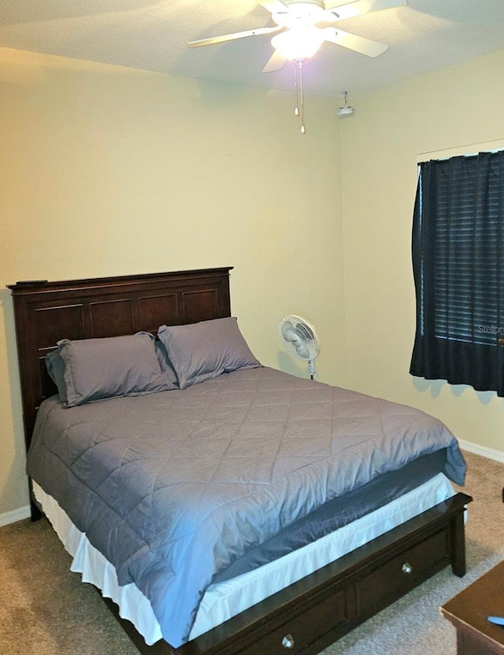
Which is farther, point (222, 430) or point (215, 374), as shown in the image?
point (215, 374)

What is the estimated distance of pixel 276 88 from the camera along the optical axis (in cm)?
411

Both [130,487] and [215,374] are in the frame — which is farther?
[215,374]

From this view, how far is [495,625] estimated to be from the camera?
118 cm

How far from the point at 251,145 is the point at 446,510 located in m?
2.85

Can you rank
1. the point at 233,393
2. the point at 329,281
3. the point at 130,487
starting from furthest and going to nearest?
1. the point at 329,281
2. the point at 233,393
3. the point at 130,487

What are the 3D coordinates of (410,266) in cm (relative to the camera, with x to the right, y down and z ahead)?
(122, -47, 421)

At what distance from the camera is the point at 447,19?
2.87 m

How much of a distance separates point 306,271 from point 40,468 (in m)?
2.55

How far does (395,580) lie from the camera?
7.54ft

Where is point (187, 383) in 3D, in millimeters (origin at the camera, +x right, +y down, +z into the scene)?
(-391, 339, 3318)

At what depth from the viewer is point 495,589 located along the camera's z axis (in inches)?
51.1

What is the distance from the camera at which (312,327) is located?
12.3ft

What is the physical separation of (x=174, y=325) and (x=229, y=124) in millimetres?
1519

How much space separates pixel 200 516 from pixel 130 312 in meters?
1.96

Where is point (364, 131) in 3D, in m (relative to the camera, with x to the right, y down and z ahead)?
(0.90, -1.57, 4.40)

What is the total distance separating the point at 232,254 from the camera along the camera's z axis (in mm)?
4066

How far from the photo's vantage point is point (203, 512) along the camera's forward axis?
1.84 meters

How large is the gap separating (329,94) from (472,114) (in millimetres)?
1177

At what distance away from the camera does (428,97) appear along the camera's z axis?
391 centimetres

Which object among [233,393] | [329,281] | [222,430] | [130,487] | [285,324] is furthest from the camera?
[329,281]

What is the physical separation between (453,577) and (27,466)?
229 cm

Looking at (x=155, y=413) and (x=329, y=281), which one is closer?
(x=155, y=413)
